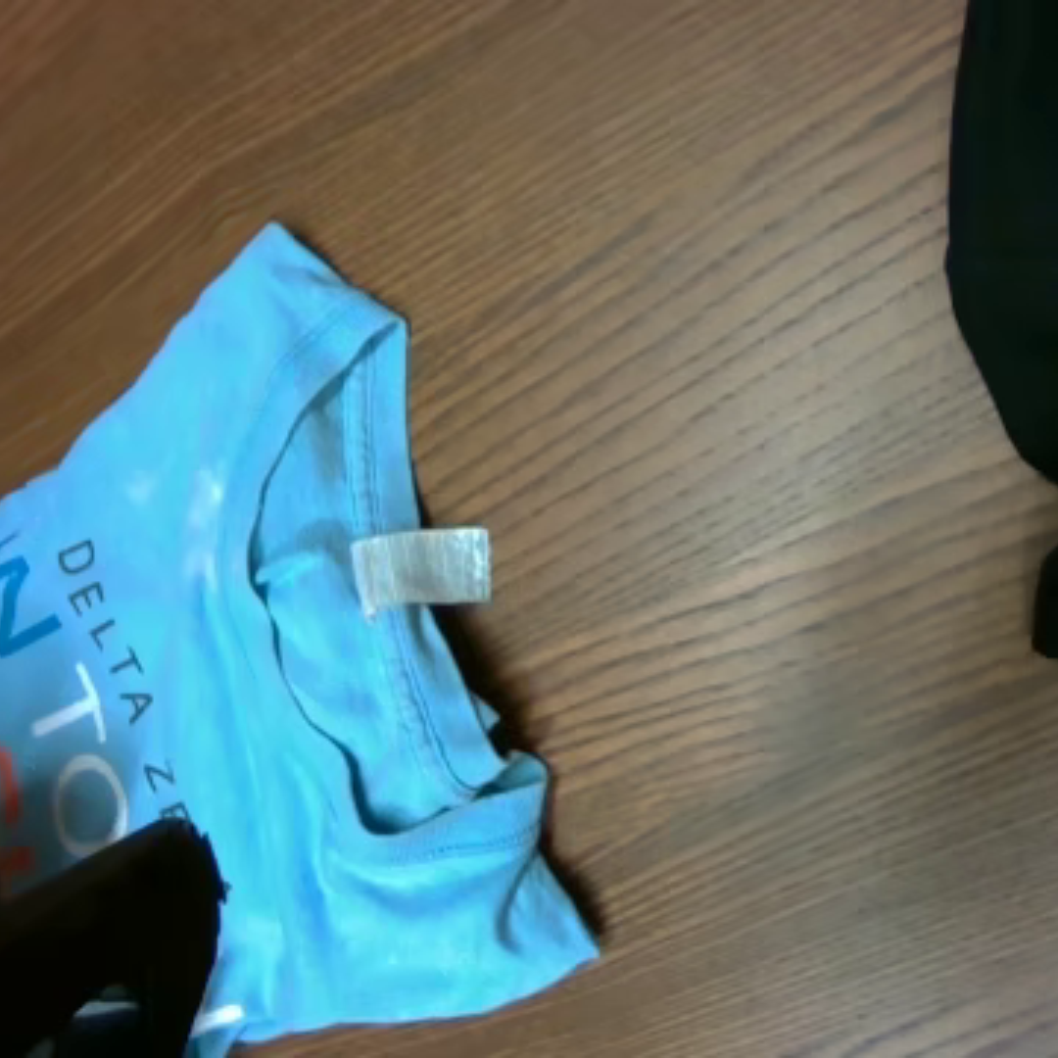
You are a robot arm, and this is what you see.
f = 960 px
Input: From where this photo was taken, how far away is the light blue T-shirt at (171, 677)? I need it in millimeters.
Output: About 347 millimeters
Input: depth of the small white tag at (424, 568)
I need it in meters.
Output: About 0.337 meters
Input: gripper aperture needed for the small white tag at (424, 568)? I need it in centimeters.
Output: About 2.5 centimeters
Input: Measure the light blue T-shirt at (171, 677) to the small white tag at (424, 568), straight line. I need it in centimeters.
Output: About 10.4 centimeters
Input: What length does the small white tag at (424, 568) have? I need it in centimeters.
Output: About 4.6 centimeters
